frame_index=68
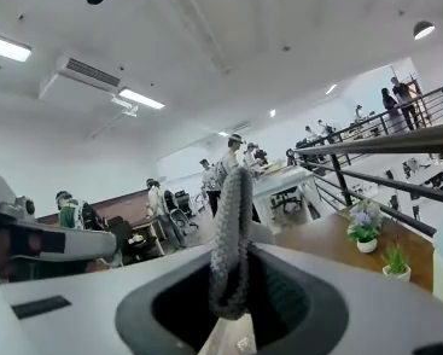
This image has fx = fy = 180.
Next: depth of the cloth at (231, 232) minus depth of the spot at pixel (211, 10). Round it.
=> approximately -192 cm
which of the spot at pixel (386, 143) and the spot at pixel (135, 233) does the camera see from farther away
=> the spot at pixel (135, 233)
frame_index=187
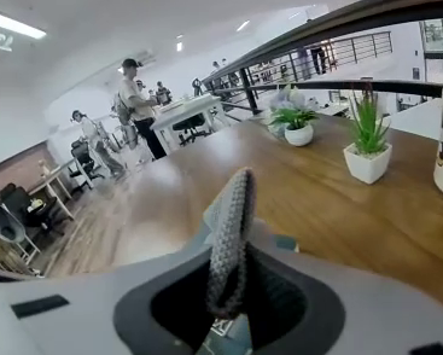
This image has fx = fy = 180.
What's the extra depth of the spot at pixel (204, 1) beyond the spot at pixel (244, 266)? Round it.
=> approximately 250 cm
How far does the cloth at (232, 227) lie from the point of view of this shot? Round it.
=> approximately 9 cm
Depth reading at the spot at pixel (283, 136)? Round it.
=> approximately 43 cm
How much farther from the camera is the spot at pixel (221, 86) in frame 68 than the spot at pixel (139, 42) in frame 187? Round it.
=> 105 cm
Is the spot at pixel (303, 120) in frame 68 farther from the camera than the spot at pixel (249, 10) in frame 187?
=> yes
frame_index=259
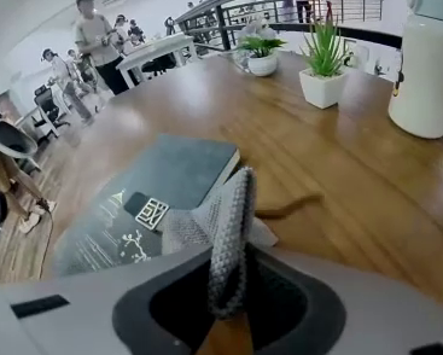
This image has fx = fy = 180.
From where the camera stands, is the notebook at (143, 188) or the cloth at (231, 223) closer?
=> the cloth
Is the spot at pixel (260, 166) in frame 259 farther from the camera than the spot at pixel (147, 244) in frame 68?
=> no
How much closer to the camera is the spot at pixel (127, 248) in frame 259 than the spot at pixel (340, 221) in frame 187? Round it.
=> 5 cm
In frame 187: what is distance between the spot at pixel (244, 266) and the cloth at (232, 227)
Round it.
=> approximately 2 cm
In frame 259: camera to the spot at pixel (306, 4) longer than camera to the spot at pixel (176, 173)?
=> yes
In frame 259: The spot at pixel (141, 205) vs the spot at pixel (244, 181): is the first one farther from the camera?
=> yes
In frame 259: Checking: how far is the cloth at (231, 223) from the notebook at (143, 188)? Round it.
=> approximately 12 cm
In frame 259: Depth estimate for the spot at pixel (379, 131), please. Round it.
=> approximately 16 cm
